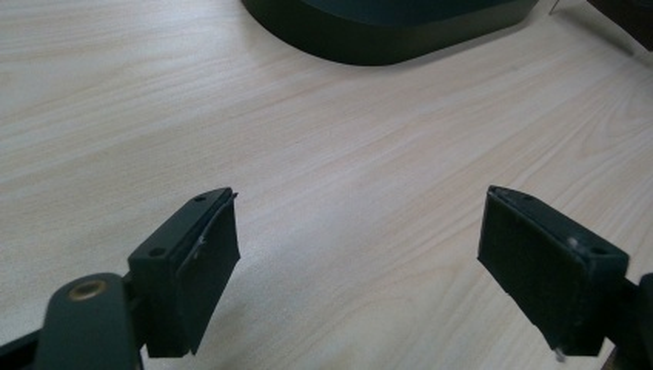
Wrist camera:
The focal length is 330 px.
- distance pixel x=188, y=295 and pixel x=54, y=236
1: 2.2 centimetres
2: 17.8 centimetres
3: 4.5 centimetres
4: 8.9 centimetres
- 4
- Estimate the camera's range to pixel x=40, y=63.
1: 7.2 centimetres
2: 15.8 centimetres
3: 1.5 centimetres
4: 3.3 centimetres
- 2
- Which is further into the scene, pixel x=253, y=84 or pixel x=424, y=312?
1: pixel x=253, y=84
2: pixel x=424, y=312
- 1
- Distance between pixel x=253, y=84 and pixel x=424, y=312 please
1: 6.5 centimetres
2: 14.3 centimetres
- 2
- Pixel x=498, y=85 vs pixel x=188, y=295: is the first one farther from the camera?
1: No
2: Yes
- 2
